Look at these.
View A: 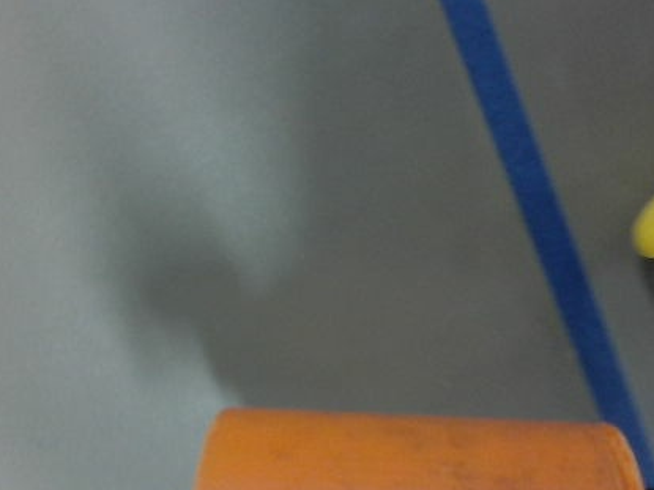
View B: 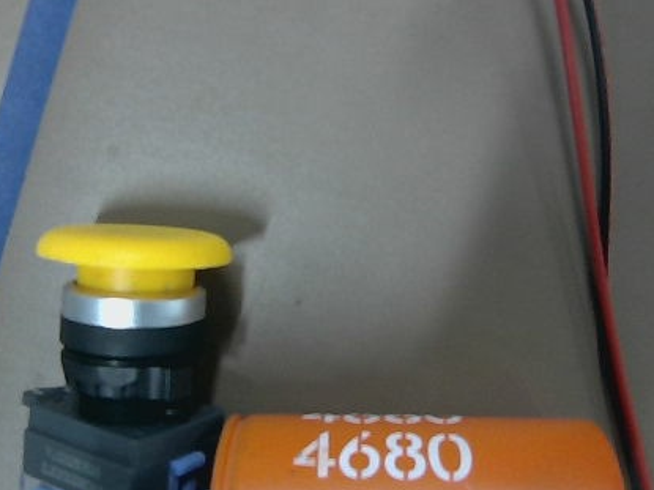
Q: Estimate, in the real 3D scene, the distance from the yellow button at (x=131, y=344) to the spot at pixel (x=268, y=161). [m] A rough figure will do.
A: 0.05 meters
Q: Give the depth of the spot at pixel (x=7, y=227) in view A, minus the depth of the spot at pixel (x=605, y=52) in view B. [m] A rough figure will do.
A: 0.03 meters
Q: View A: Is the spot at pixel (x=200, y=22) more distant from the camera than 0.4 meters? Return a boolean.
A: False
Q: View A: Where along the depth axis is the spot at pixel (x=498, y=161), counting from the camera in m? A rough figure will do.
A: 0.19 meters
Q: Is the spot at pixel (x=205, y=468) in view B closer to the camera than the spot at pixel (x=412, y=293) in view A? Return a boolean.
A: True
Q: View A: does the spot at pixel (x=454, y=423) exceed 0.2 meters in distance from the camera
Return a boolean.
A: False
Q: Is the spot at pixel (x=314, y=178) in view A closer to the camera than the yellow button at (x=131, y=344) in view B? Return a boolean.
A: False
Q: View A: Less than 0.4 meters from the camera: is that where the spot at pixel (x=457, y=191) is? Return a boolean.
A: True
